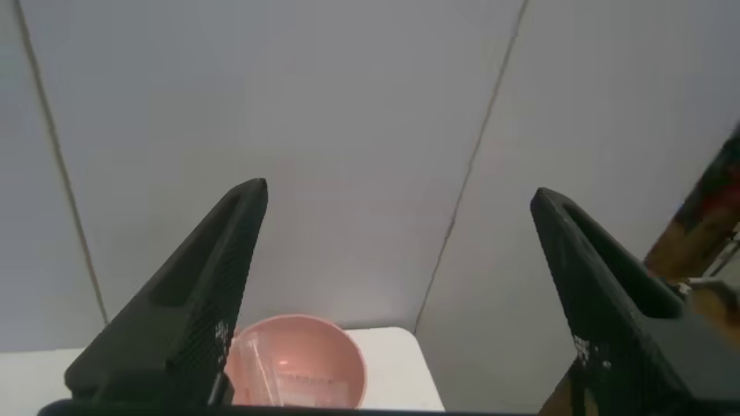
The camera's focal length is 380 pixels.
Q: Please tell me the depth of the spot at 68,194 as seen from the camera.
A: 336mm
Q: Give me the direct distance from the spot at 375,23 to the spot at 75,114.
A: 261mm
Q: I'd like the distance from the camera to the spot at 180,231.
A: 385mm
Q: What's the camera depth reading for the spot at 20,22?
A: 266mm
